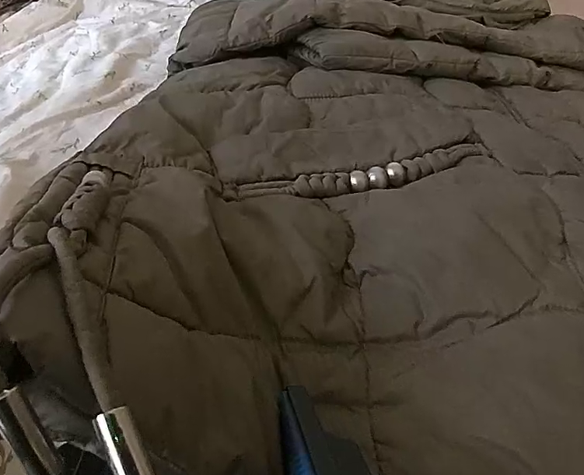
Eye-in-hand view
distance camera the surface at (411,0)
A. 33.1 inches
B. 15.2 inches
B. 15.2 inches
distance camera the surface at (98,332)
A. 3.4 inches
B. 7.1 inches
A. 3.4 inches
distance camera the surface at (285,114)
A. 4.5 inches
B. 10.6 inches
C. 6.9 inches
B. 10.6 inches
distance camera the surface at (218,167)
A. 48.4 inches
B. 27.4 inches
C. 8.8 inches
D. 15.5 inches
C. 8.8 inches
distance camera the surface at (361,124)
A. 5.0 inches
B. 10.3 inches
B. 10.3 inches
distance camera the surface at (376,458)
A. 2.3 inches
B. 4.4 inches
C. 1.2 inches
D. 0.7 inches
B. 4.4 inches
